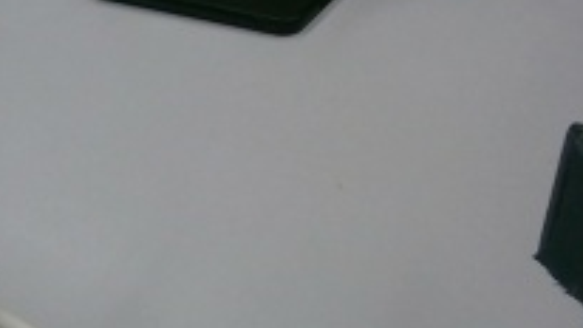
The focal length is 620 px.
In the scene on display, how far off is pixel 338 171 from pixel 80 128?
5.31 inches

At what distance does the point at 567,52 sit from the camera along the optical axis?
1.087 ft

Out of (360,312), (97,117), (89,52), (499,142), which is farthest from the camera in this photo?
(89,52)

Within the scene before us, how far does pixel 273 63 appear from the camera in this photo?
0.34m

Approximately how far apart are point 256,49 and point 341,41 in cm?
4.8

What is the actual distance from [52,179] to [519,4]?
0.915 ft

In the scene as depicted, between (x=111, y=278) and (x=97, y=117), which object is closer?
(x=111, y=278)

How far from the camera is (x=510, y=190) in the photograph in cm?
25.6

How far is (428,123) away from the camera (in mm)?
293

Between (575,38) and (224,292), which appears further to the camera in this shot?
(575,38)

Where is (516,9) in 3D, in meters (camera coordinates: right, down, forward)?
(0.127, -0.088, 0.369)

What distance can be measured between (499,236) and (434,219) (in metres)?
0.02

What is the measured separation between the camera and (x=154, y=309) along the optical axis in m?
0.22

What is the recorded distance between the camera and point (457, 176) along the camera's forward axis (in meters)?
0.26

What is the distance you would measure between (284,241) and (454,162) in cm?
8.3

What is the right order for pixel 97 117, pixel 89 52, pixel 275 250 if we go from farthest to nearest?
pixel 89 52 > pixel 97 117 > pixel 275 250

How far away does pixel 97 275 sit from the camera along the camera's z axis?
0.23 m

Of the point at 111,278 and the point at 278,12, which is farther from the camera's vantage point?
the point at 278,12

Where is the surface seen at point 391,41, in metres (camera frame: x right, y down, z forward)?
(0.055, -0.068, 0.352)

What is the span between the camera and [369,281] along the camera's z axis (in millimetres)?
224

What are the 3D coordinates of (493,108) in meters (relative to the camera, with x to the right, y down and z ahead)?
(0.093, -0.026, 0.299)

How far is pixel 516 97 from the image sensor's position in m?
0.30
